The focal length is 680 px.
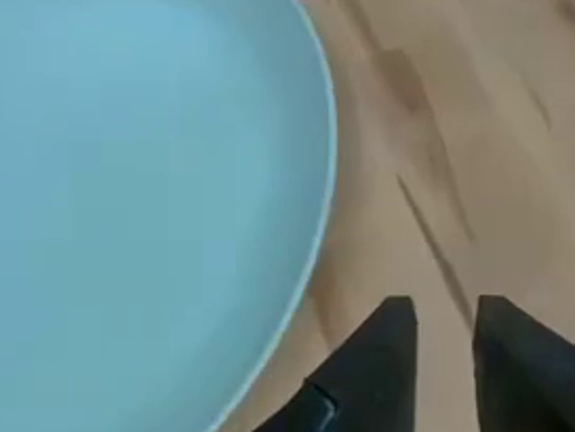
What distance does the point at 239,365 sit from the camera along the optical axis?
22.9cm

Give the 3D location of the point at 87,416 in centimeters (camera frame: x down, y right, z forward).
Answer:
(6.8, -6.7, 24.9)

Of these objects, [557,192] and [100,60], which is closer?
[557,192]

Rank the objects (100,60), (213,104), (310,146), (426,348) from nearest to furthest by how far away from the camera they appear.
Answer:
(426,348) < (310,146) < (213,104) < (100,60)

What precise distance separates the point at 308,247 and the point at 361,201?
29 mm

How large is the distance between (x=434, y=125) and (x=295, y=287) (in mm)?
76

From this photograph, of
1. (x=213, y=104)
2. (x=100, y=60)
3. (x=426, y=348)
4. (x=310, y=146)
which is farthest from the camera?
(x=100, y=60)

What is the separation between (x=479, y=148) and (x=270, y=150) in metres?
0.079

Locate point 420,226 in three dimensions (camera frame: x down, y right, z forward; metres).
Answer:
(0.003, 0.045, 0.228)

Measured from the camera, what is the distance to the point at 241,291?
245 mm

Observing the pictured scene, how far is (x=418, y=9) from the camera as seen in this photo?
26.4 centimetres

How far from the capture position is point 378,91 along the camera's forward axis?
25.6cm

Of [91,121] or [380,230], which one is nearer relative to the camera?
[380,230]

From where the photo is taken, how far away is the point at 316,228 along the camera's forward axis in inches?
8.83

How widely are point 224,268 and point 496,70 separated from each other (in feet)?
0.396

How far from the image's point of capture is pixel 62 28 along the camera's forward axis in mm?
333

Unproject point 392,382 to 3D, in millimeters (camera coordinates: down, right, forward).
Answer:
(18, 12, 74)

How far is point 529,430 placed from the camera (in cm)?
7.4

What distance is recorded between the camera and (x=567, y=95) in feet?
0.739

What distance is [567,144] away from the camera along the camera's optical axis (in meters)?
0.219

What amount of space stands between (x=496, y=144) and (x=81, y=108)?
17.9cm

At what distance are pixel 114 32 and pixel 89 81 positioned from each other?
2.6 centimetres

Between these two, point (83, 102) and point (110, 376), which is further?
point (83, 102)
